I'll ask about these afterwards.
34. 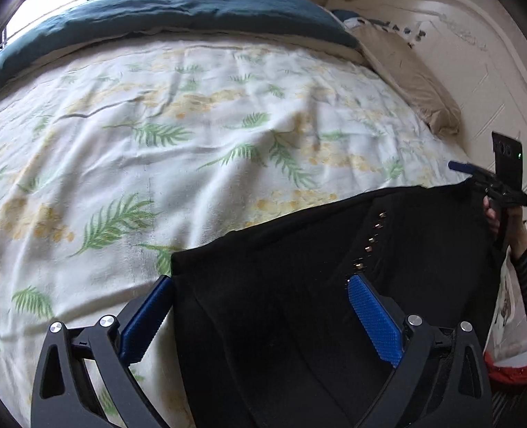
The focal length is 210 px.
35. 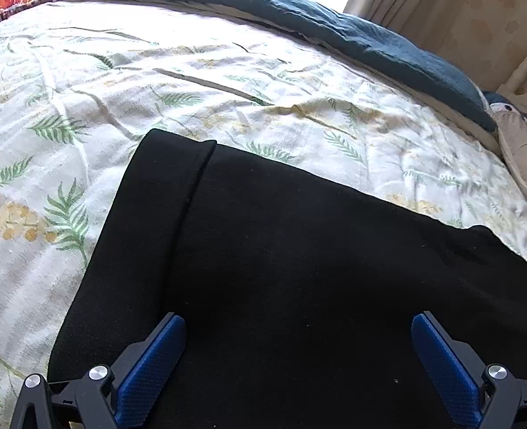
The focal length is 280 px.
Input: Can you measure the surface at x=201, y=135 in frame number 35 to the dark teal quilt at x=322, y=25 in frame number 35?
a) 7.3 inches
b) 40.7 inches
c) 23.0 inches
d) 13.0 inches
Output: c
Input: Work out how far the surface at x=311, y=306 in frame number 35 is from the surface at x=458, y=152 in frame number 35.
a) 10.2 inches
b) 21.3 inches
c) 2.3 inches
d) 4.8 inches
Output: b
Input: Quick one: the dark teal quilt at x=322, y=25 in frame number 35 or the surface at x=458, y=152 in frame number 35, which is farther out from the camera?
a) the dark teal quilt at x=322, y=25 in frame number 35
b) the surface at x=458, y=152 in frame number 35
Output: a
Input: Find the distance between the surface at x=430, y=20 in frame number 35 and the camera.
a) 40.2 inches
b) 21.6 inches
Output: a
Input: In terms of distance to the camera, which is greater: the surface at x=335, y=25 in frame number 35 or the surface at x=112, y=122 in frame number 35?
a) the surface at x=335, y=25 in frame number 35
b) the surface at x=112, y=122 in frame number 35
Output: a
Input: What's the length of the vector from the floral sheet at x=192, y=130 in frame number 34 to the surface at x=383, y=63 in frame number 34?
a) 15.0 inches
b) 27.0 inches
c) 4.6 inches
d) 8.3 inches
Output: b
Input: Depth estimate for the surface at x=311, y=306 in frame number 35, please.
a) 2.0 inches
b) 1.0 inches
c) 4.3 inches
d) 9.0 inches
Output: c
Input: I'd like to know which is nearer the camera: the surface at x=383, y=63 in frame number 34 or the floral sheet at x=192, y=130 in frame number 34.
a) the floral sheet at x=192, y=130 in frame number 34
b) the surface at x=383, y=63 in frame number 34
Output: a
